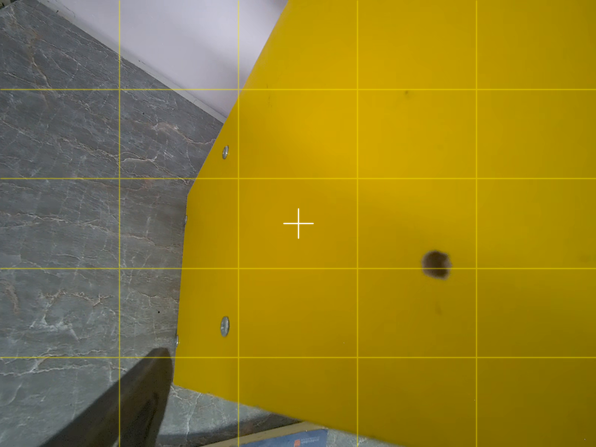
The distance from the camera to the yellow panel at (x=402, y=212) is 0.069 meters.
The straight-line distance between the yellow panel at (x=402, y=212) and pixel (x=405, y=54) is 0.045 meters.
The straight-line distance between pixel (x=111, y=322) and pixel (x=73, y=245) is 0.079 meters.
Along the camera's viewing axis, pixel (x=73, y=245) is 0.230 meters out.
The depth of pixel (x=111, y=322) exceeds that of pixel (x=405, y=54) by 0.150 meters.
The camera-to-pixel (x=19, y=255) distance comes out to 0.205 meters.
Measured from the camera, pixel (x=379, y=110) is 0.081 meters away.
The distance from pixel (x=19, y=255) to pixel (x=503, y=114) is 0.329 meters.
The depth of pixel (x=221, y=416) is 0.254 meters.
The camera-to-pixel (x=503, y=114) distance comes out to 0.054 meters.
